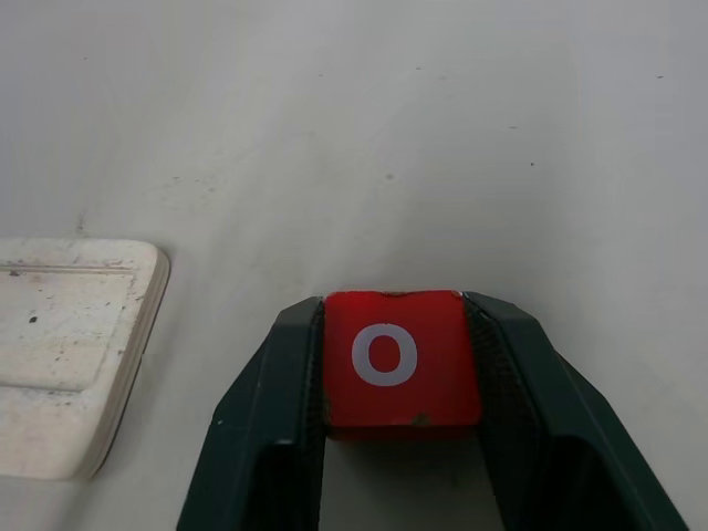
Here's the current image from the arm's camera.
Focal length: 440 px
Query: Distance of the point at (427, 134) from the lens in centimetres? Number only.
Result: 12.8
Query: From where the camera sits, does the point at (695, 349) lie nearer than the point at (379, 65)? Return a boolean.
Result: True
Query: nearer the camera? the point at (533, 322) or the point at (248, 226)
Result: point at (533, 322)
Query: Which is closer to where the photo was taken from, the point at (137, 188) or the point at (419, 311)?
Result: point at (419, 311)
